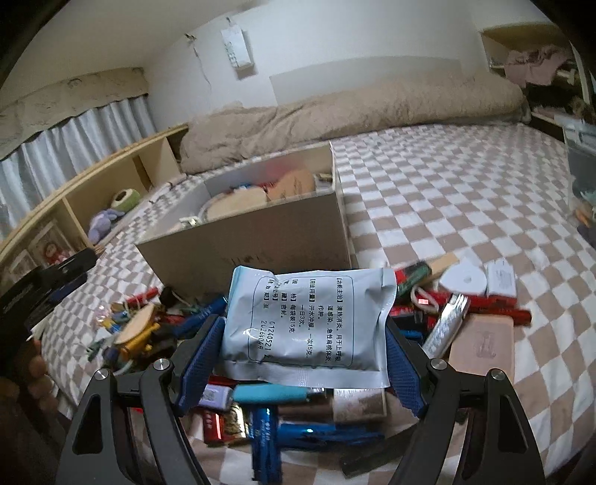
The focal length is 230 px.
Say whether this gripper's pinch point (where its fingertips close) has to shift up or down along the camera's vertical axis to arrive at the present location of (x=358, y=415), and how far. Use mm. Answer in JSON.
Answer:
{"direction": "down", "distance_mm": 76}

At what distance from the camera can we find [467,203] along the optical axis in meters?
0.32

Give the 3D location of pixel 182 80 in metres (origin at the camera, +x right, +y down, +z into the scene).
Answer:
(-0.761, -1.134, 1.009)

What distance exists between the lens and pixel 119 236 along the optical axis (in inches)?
26.28

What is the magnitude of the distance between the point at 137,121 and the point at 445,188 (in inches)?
67.26

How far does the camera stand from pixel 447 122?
73.9 centimetres

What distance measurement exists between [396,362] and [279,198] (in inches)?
9.57

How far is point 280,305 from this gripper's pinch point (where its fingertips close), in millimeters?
28

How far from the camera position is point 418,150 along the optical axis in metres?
0.57

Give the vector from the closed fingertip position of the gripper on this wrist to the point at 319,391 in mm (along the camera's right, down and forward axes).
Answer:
(13, 63, 21)

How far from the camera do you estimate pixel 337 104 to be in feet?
2.92

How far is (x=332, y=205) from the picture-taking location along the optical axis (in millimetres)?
222

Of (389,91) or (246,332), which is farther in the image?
(389,91)

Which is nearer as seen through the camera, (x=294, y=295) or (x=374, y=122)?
(x=294, y=295)

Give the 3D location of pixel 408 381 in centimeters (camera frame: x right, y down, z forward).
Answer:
(3.9, 4.6, 6.8)

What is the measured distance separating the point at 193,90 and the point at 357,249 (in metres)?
1.49

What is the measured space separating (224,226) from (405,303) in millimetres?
209

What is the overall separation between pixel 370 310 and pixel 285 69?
1389mm

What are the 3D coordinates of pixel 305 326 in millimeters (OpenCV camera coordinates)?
(2, 32, 101)

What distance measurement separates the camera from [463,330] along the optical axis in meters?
0.16

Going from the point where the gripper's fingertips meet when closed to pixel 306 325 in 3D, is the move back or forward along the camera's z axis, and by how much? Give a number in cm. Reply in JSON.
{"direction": "back", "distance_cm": 2.8}

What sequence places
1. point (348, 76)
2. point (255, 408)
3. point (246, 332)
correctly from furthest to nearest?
1. point (348, 76)
2. point (255, 408)
3. point (246, 332)

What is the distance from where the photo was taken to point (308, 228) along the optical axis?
0.24 metres

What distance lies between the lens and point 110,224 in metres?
0.70

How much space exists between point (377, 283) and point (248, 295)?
6.5 centimetres

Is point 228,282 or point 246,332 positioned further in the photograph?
point 228,282

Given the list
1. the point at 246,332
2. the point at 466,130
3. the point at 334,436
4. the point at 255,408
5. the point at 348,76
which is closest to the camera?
the point at 246,332
